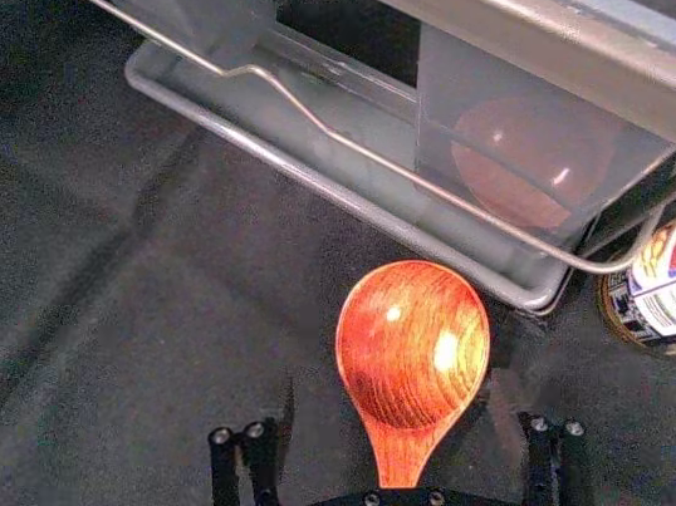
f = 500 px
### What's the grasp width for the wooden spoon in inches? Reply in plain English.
Maybe 2.3 inches.

